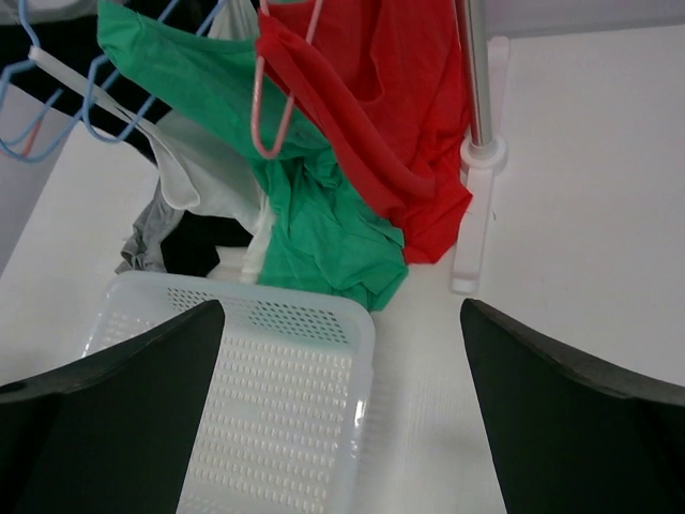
(1) Tell the distance of the fingers tips to the white basket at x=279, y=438. In centimeters, please. A rough figure will do. Tell me briefly.
Solution: I'd put it at 39 centimetres.
(2) How far are the gripper fingertips from the green fabric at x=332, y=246? In centimeters, please. A rough figure will do. Tell me briefly.
Solution: roughly 36 centimetres
(3) How far should you strafe to line up with the garment at x=383, y=93? In centimeters, please. A rough figure will do. Tell me briefly.
Solution: For the garment at x=383, y=93: 4 centimetres right.
